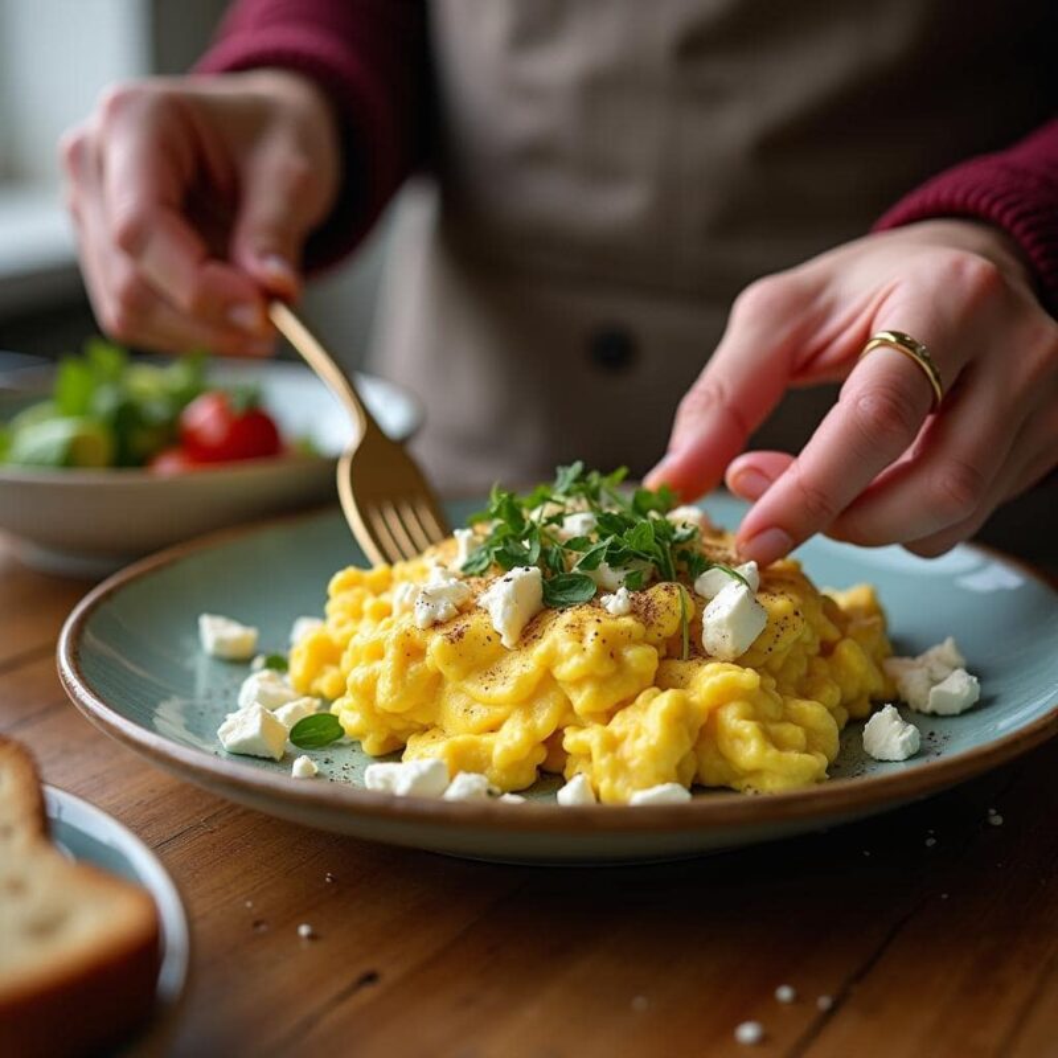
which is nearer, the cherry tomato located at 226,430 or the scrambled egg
The scrambled egg is nearer the lens.
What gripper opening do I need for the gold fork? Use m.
Roughly 0.021 metres.
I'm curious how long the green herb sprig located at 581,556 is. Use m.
0.065 metres.
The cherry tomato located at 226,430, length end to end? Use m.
Maybe 0.036 metres.
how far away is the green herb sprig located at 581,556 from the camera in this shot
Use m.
Depth: 0.499 metres.
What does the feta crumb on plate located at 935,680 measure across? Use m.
Just about 0.024 metres.
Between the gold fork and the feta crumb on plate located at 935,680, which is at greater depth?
I'd go with the gold fork.
